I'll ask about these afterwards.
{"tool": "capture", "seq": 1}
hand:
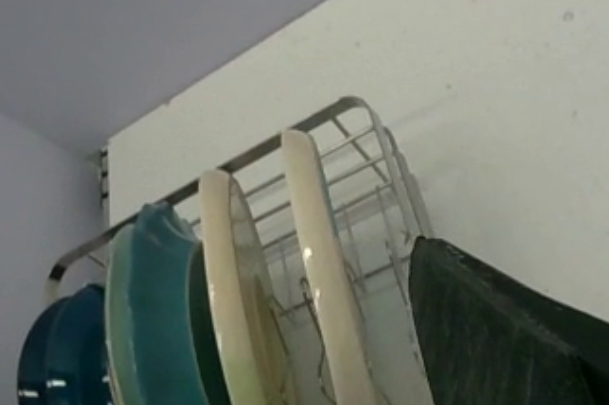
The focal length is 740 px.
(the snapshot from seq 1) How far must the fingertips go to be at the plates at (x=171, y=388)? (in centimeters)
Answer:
approx. 25.1 cm
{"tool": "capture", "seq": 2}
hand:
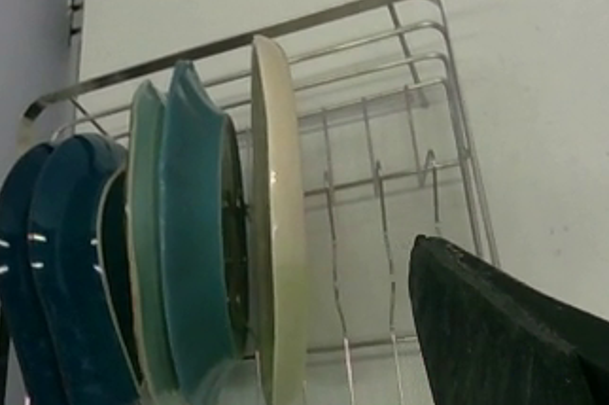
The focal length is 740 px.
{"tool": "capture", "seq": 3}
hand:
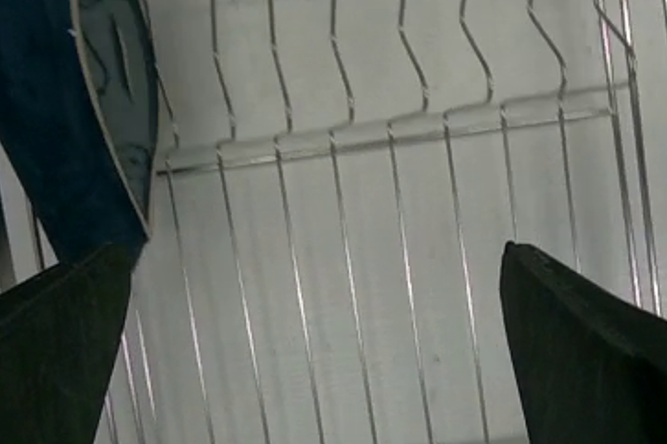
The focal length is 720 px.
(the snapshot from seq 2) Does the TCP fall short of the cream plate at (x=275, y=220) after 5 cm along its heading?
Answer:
yes
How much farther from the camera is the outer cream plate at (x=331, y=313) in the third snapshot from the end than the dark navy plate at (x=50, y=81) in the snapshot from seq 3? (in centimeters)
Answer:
4.9 cm
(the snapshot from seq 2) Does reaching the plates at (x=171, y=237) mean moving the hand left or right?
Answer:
left
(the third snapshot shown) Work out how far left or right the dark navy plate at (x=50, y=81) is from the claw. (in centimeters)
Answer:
10.5 cm to the left
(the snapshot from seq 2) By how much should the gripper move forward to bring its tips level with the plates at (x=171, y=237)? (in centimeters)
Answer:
approx. 10.7 cm
